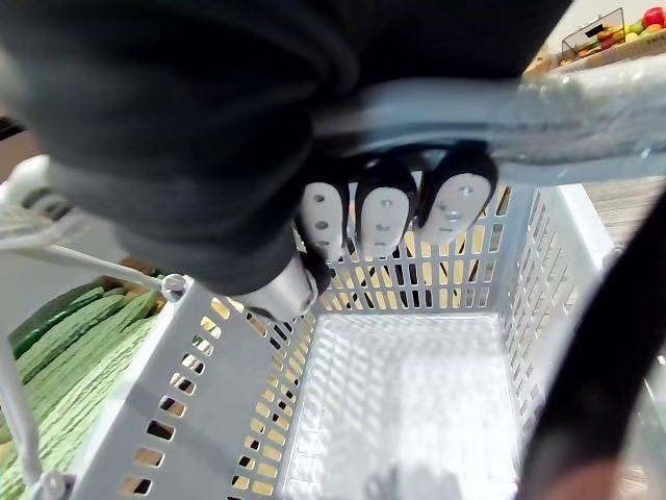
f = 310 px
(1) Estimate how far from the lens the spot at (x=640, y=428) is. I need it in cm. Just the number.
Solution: 10.3
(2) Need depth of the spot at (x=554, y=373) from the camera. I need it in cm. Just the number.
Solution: 14.4
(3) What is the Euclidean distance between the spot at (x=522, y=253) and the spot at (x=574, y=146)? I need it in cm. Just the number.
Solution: 19.4
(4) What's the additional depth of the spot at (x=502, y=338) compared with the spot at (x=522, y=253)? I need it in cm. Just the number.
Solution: 7.7
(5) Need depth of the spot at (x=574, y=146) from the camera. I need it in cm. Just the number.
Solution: 6.8
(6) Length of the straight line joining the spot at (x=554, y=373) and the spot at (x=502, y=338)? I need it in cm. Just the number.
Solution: 18.6
